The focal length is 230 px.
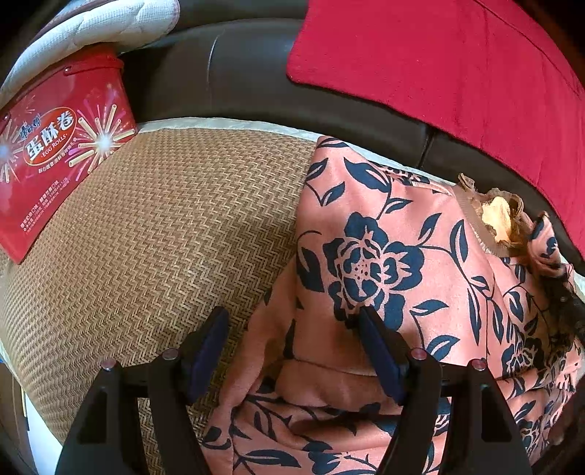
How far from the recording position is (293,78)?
0.211 metres

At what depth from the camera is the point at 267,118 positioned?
0.826ft

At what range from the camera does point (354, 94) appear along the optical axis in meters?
0.213

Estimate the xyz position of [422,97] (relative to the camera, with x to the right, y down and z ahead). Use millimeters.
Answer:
(161, -189, 193)

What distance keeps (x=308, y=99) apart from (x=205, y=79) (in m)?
0.139

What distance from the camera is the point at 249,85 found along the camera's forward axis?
0.718ft

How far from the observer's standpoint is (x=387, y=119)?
0.733 feet

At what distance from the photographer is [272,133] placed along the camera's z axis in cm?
23.0

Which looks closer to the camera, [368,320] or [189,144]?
[368,320]

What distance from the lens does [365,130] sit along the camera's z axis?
0.241 meters

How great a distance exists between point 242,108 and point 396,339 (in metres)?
0.293

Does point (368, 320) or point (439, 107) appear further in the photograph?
point (439, 107)

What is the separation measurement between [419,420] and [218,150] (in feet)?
0.833

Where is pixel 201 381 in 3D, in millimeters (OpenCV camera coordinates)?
(-34, 50, 69)

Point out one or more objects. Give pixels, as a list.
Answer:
- floral garment [384, 255]

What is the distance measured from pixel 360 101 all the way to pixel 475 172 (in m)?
0.199

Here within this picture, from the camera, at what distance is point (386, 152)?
25.8 centimetres

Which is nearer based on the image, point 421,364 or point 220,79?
point 421,364
